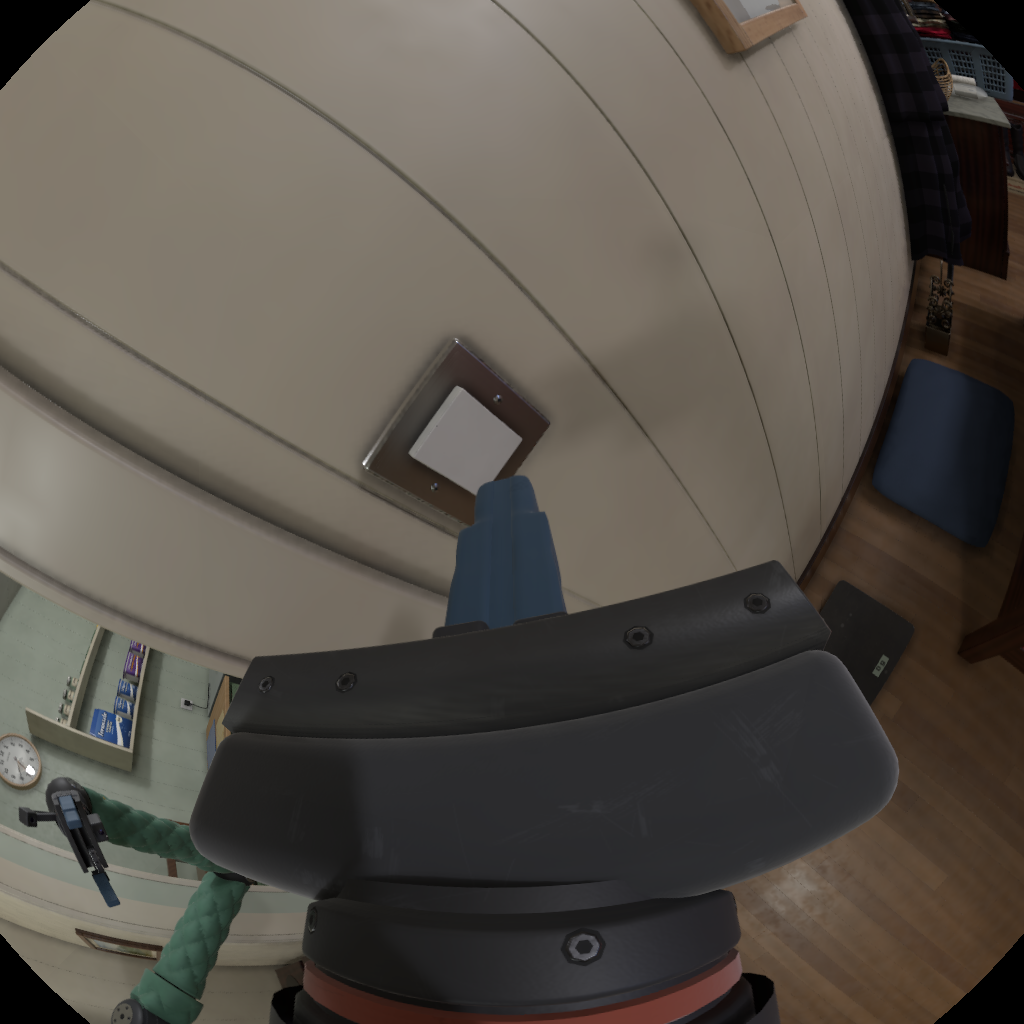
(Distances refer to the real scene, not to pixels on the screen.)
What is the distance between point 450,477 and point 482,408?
0.042 metres

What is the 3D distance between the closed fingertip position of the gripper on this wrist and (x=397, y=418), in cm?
8.6

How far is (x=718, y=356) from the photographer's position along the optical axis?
32.4cm

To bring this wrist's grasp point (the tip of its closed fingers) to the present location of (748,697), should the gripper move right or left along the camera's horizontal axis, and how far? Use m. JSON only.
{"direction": "right", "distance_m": 0.032}

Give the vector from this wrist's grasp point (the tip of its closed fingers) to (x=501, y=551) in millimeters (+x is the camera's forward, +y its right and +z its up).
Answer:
(-44, -2, -15)

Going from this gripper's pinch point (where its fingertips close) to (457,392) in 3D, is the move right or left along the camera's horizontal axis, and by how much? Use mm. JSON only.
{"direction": "left", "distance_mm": 27}

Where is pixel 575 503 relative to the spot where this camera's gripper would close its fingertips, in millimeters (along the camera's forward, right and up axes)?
(152, 50, 2)

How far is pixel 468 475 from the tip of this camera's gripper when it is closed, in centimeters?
8.1

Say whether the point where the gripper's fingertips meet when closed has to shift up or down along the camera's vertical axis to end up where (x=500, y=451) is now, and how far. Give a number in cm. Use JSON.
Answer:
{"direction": "up", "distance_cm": 3.1}

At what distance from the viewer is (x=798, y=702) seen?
3.8 cm

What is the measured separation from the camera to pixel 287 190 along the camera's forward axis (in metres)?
0.123

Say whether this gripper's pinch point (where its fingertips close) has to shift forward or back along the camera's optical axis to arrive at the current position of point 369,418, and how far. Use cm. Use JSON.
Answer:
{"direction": "forward", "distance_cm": 4.6}

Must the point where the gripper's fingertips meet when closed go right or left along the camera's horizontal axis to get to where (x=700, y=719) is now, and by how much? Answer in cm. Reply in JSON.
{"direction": "right", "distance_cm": 2.5}

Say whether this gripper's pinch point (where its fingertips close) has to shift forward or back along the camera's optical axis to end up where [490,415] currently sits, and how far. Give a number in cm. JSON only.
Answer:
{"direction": "forward", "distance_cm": 6.5}

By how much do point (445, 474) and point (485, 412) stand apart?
0.041m

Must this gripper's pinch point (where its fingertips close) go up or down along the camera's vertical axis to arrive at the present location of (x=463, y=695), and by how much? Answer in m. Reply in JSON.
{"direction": "down", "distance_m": 0.032}

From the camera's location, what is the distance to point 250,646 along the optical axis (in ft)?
0.635

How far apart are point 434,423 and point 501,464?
0.176ft

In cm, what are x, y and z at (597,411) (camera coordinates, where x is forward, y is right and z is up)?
(27.7, 6.1, 7.2)

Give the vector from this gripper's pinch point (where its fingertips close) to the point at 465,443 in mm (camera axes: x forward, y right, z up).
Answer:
(64, -24, 34)
